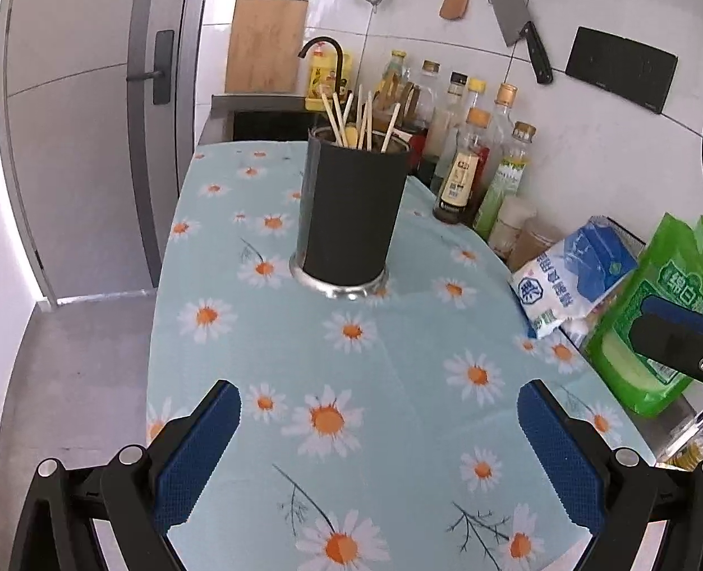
Query: From the viewpoint of this shot, is the black cylindrical utensil holder at (x=349, y=213) under 40 cm away? Reply YES or NO.
Result: YES.
Query: distance from camera to the blue-white bag at (x=571, y=278) (cm)? No need to be exact.
Result: Depth: 37 cm.
Query: whats closer to the camera the surface at (x=191, y=319) or the surface at (x=407, y=260)
Result: The surface at (x=191, y=319).
Query: depth check: the daisy-print tablecloth at (x=380, y=362) beyond the surface at (x=540, y=156)? Reply YES or NO.
Result: NO.
Query: So is the surface at (x=524, y=547) further from the camera than 10 cm, would you say? Reply YES or NO.
Result: YES.
Query: Estimate depth: the surface at (x=118, y=163). Answer in cm. No need to be exact.
Result: Estimated at 108 cm.
Query: Let me know the depth of the surface at (x=591, y=327). Answer in cm. No need to be exact.
Result: Roughly 36 cm.
